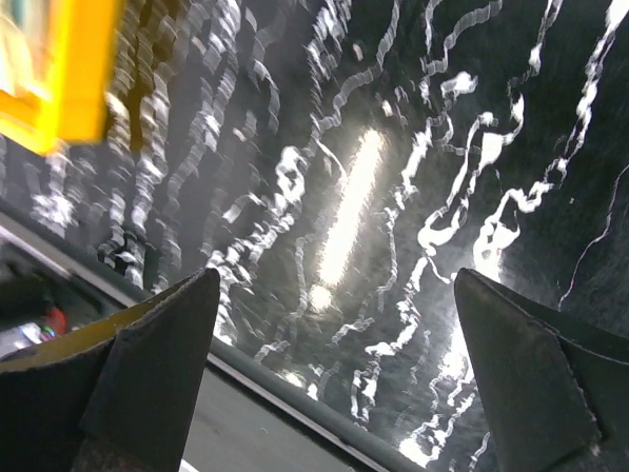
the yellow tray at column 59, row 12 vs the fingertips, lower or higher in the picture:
higher
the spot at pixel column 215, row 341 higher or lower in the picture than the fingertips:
lower
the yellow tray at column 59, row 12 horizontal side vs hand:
left
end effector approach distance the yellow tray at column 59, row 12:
0.29 metres
